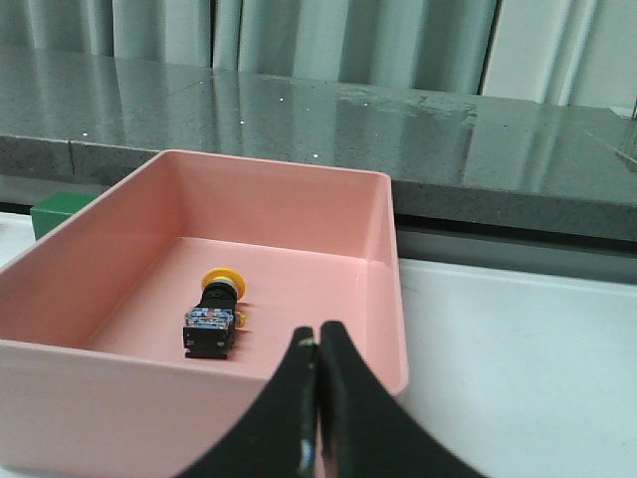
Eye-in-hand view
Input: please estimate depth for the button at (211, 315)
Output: 37.3 cm
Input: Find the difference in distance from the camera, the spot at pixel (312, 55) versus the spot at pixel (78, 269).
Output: 75.7 cm
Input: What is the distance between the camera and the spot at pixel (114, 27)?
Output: 110.7 cm
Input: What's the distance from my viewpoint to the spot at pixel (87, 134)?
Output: 56.5 cm
